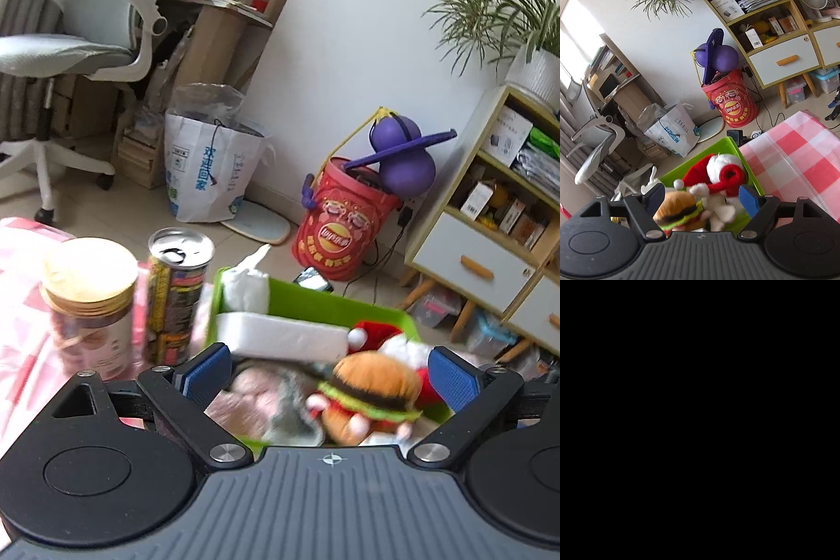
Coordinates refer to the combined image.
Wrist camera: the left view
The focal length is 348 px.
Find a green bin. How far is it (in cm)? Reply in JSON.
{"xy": [307, 303], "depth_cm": 40.6}
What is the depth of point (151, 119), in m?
1.030
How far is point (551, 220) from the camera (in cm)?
94.9
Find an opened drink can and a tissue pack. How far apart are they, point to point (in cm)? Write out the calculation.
Opened drink can: at (177, 291), depth ~ 25.4 cm
Tissue pack: at (245, 285), depth ~ 32.7 cm
Offset across the image ~ 3.9 cm
Depth offset = 32.7 - 25.4 = 7.3 cm
Distance = sqrt(offset across the image**2 + depth offset**2) = sqrt(3.9**2 + 7.3**2) = 8.3 cm
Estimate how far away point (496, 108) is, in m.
0.775
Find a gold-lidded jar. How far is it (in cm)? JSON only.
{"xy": [89, 308], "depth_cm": 20.0}
